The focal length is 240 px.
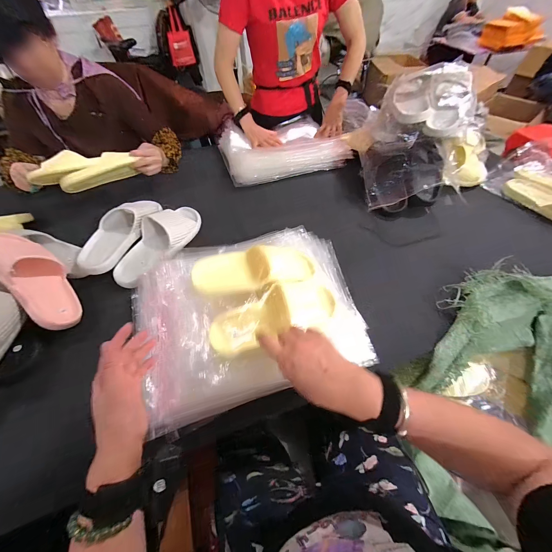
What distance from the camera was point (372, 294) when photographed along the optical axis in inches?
23.91

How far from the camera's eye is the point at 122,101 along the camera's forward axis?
88.2 centimetres

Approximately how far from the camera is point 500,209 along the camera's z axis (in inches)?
28.83

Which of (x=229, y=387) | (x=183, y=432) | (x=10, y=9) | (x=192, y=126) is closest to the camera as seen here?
(x=183, y=432)

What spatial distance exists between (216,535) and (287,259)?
530 mm

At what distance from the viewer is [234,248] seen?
0.550 meters

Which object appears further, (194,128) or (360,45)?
(194,128)

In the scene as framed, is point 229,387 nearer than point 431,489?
Yes

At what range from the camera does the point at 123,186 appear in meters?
0.767

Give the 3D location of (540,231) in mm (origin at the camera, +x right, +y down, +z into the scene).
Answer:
(754, -128, 692)

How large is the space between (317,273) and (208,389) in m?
0.319

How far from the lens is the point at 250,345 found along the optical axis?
0.424m

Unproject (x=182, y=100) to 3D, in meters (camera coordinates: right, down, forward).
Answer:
(-0.465, -0.871, 1.205)

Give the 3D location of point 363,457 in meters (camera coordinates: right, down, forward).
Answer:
(0.182, 0.375, 0.503)

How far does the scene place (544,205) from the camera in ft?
2.176

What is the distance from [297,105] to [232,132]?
0.985 ft

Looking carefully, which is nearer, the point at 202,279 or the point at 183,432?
the point at 183,432

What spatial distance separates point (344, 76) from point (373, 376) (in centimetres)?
108.5

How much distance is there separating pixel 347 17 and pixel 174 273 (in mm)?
1026

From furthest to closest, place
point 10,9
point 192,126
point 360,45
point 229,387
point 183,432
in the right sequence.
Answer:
point 192,126, point 360,45, point 10,9, point 229,387, point 183,432

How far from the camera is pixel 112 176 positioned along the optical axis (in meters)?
0.731

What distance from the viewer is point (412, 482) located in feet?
1.544

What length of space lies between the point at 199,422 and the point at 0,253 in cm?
51.1
